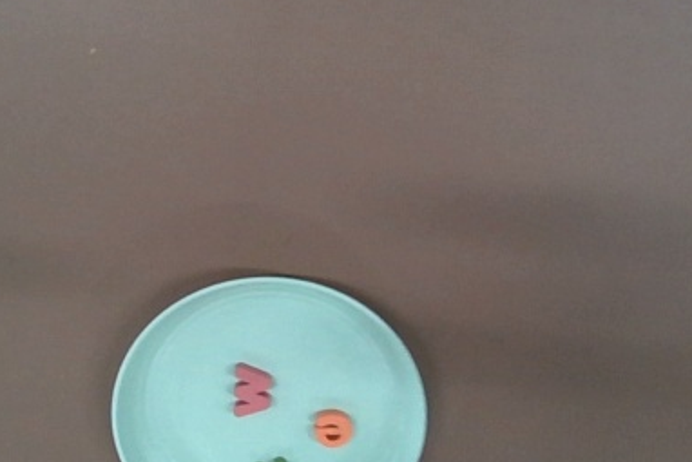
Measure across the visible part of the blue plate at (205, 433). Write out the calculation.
True span ≈ 19.7 cm
Opposite edges: (113, 414), (424, 414)
Apparent span = 424 - 113 = 311 px
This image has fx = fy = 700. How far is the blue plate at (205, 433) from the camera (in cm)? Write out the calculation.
Distance from the camera = focal length * true span / apparent span = 700 * 19.7 / 311 = 44.3 cm
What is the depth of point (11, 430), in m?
0.47
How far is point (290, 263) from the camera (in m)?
0.44
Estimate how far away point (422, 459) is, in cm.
47.9
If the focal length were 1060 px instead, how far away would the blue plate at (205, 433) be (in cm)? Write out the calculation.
Distance from the camera = focal length * true span / apparent span = 1060 * 19.7 / 311 = 67.1 cm
